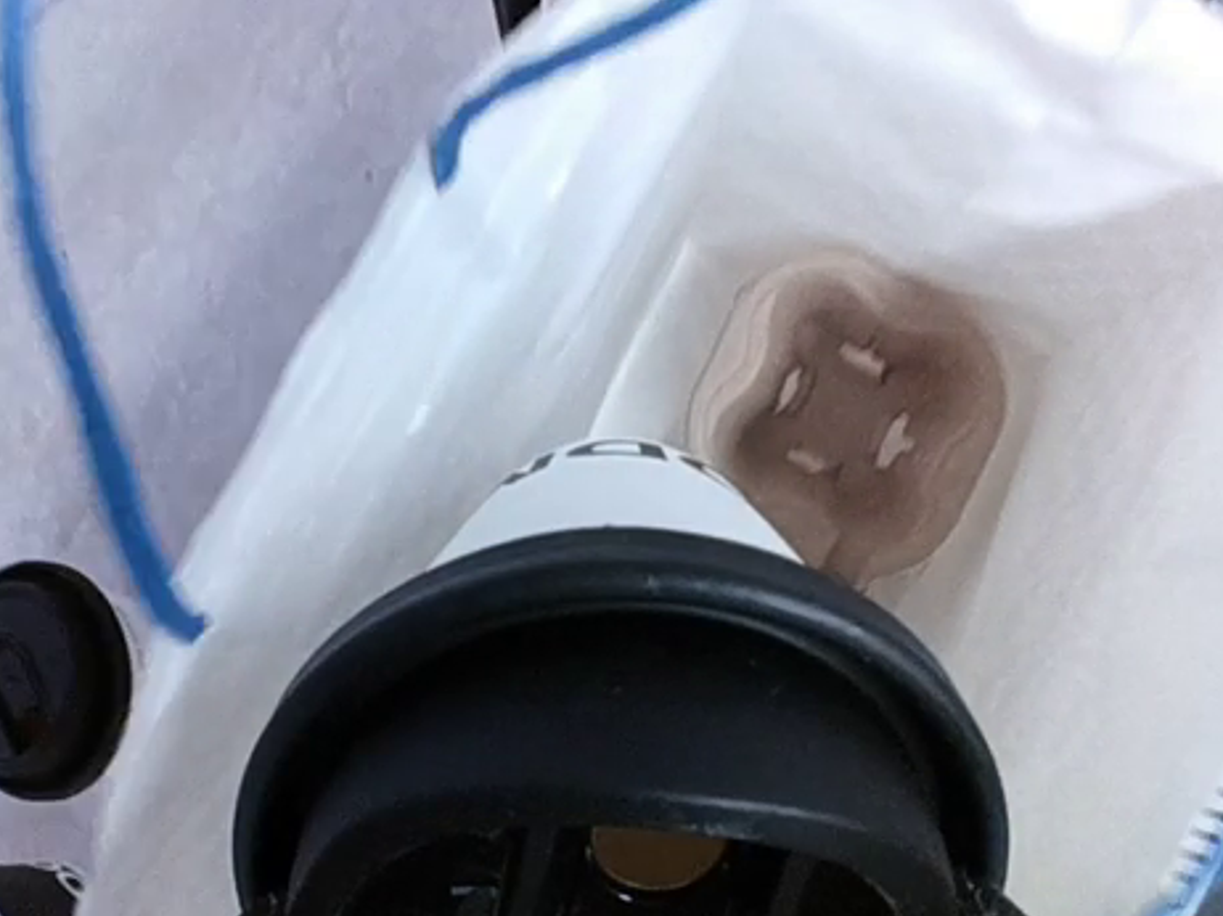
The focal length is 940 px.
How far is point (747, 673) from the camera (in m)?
0.078
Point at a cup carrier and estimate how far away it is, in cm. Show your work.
Pixel: (845, 416)
Opposite edges: (717, 352), (983, 476)
Size in pixels = sqrt((983 - 717)^2 + (476 - 352)^2) = 293 px
Actual size: about 10.9 cm
Distance = focal length * actual size / size in pixels = 940 * 10.9 / 293 = 35.0 cm
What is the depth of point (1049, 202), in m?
0.217
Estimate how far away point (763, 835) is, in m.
0.066
